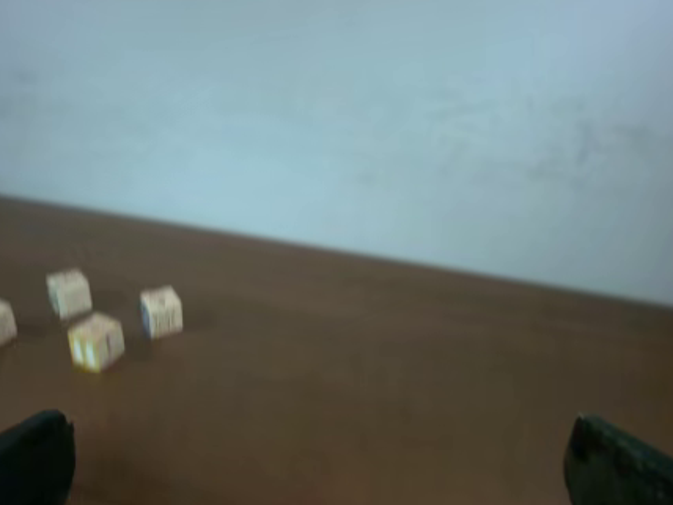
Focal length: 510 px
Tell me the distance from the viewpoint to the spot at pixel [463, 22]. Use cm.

I'd estimate 52.6 cm.

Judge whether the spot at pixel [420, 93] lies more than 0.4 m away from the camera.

Yes

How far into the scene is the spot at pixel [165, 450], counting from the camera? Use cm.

Roughly 35.3 cm from the viewpoint.

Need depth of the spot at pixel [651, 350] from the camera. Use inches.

Maybe 20.7 in.

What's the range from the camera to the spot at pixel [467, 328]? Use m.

Around 0.531 m.

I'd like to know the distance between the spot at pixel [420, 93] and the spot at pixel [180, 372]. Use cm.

Somewhere around 38.1 cm.

